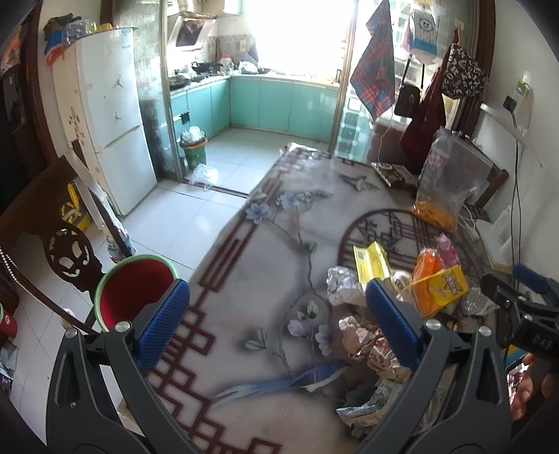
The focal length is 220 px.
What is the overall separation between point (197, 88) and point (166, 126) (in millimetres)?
719

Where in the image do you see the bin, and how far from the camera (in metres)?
[134,290], 0.485 metres

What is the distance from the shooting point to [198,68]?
6.833 ft

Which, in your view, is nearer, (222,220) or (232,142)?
(222,220)

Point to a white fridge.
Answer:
(104, 115)

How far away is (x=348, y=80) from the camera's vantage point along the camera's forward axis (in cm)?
91.9

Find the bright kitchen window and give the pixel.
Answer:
(297, 35)

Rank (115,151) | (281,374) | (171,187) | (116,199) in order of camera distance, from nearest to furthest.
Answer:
(281,374) → (115,151) → (116,199) → (171,187)

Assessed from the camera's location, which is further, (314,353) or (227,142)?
(227,142)

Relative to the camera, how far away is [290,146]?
751 mm

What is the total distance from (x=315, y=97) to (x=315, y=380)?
263.1 centimetres

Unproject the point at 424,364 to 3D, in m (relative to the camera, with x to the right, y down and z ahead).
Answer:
(0.046, 0.046, 0.044)

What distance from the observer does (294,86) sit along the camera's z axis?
222.4cm

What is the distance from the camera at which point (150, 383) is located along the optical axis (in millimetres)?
209

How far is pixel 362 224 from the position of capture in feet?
1.603

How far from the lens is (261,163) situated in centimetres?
210.0

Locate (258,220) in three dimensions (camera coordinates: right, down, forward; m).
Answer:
(-0.042, 0.002, 0.474)

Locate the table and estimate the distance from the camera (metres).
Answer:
[244,279], 0.367 metres

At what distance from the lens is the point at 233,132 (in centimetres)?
268.3

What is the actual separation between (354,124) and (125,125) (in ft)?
5.142

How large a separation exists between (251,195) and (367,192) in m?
0.329

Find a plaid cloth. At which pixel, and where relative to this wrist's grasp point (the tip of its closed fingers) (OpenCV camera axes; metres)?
(376,70), offset (0.467, -0.742, 0.631)
